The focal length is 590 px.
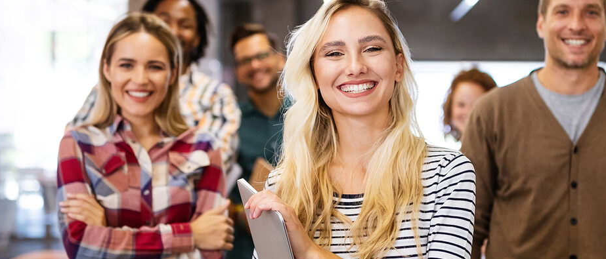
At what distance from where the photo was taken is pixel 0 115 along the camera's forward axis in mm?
3077

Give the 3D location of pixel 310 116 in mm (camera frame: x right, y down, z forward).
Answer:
(21, -33, 1501)

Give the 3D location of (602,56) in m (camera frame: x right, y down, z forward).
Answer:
(2.04, -0.50, 3.90)

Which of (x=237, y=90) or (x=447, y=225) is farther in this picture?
(x=237, y=90)

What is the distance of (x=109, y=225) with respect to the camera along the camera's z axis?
1.90m

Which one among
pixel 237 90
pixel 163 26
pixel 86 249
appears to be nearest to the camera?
pixel 86 249

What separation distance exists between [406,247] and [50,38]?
111 inches

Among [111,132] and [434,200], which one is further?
[111,132]

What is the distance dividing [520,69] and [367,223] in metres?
3.01

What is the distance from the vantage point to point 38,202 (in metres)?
3.51

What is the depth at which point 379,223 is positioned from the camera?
52.1 inches

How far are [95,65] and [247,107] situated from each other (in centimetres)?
103

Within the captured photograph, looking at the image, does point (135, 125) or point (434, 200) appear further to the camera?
point (135, 125)

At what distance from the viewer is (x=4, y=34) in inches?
122

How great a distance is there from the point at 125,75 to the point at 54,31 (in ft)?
5.84

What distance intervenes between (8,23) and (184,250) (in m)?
1.94

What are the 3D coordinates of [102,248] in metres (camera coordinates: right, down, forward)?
(-0.58, 0.35, 1.77)

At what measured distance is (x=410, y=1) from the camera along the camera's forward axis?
4209mm

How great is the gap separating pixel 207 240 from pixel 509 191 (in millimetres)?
1021

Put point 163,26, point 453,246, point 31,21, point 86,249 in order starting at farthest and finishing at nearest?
point 31,21 > point 163,26 > point 86,249 > point 453,246

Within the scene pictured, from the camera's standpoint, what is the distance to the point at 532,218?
1952 mm

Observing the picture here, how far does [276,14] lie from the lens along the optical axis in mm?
4358

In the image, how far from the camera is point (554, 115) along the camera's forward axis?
6.52 feet
